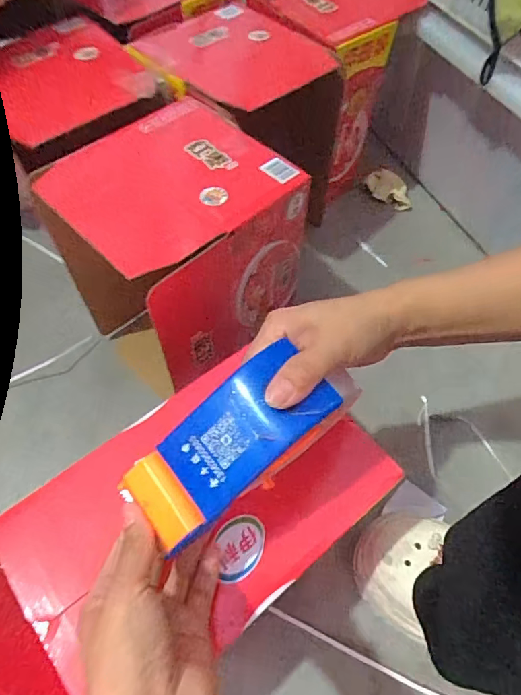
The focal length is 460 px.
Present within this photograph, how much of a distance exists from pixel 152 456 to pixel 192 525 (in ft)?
0.17

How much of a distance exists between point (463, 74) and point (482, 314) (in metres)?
0.48

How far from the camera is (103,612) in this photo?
236 mm

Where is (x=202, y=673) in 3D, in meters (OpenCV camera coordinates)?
(-0.031, 0.174, 0.244)

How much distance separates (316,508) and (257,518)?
0.05 meters

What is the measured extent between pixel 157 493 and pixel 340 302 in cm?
17.7

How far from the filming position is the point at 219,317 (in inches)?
19.89

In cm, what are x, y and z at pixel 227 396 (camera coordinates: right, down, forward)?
(-2.1, 3.2, 29.1)

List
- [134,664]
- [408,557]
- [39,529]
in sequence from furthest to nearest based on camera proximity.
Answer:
[408,557], [39,529], [134,664]

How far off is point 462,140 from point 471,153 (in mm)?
25

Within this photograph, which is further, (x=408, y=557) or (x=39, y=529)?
(x=408, y=557)

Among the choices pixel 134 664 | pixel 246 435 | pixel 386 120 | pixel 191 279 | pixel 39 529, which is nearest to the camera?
pixel 134 664

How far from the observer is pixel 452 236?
2.699ft

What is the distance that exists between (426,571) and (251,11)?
0.74 metres

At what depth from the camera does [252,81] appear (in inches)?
25.10

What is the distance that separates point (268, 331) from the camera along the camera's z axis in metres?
0.32

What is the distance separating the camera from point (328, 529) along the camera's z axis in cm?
37.0

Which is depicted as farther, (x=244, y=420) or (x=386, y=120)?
(x=386, y=120)

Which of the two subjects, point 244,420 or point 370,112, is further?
point 370,112

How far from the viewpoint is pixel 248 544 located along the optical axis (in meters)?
0.36

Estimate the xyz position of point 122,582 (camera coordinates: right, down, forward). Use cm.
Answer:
(-7.6, 12.8, 25.0)

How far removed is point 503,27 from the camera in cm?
51.3

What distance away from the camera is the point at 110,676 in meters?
0.22
